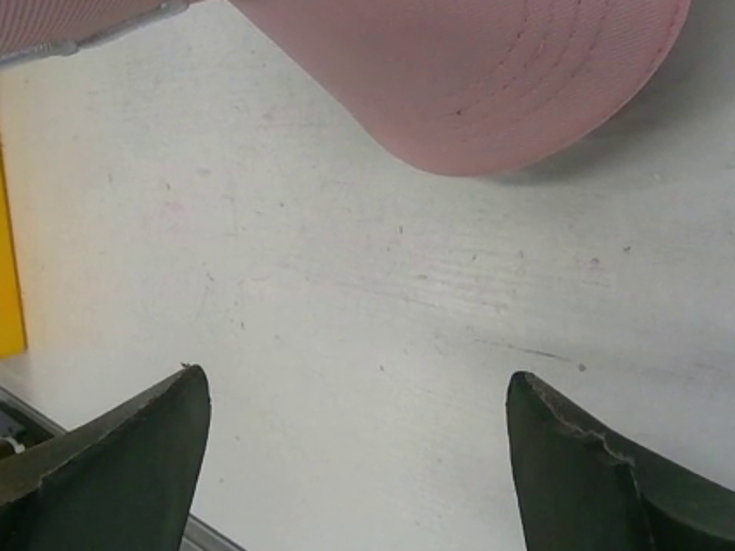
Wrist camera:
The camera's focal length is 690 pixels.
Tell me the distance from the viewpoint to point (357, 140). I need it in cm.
27.0 cm from the camera.
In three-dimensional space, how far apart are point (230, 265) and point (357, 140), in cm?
Best guess: 11.1 cm.
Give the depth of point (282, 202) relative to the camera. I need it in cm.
The camera is 30.9 cm from point (282, 202).
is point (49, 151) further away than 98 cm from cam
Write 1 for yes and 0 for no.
0
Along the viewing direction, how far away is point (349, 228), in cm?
It's 28.1 cm away.
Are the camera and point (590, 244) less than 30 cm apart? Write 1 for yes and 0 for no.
1
